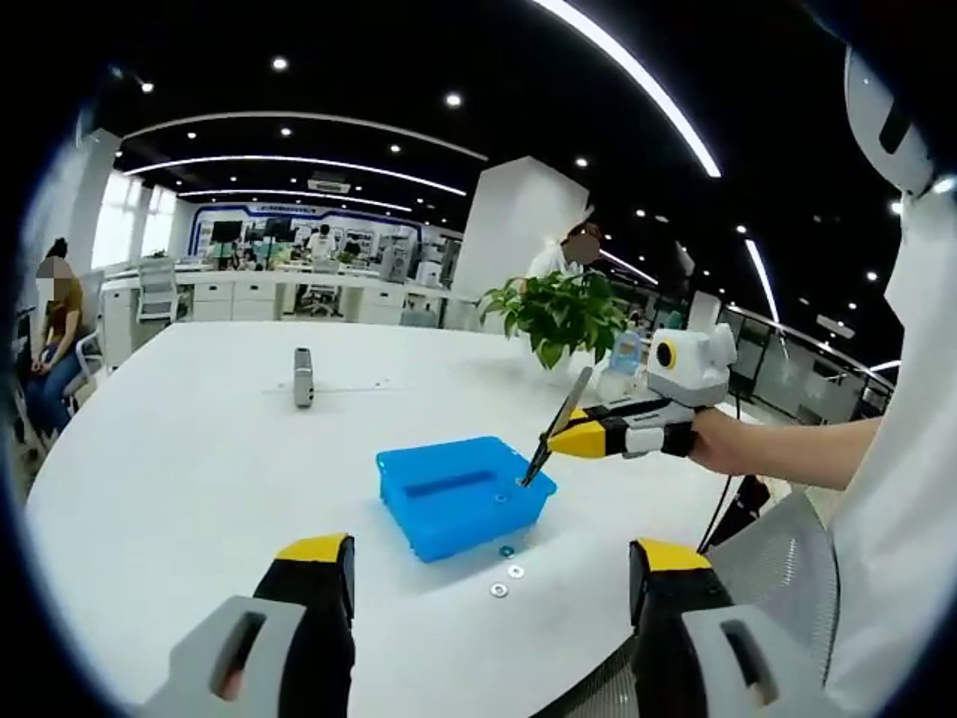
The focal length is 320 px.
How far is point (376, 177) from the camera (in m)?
4.32
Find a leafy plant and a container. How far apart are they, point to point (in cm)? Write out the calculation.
Leafy plant: at (562, 313), depth ~ 70.8 cm
Container: at (453, 497), depth ~ 34.9 cm
Offset in the image plane ~ 36.2 cm
Depth offset = 70.8 - 34.9 = 35.9 cm
Straight-line distance = sqrt(offset in the image plane**2 + depth offset**2) = sqrt(36.2**2 + 35.9**2) = 51.0 cm
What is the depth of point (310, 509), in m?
0.27
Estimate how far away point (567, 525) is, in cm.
34.7
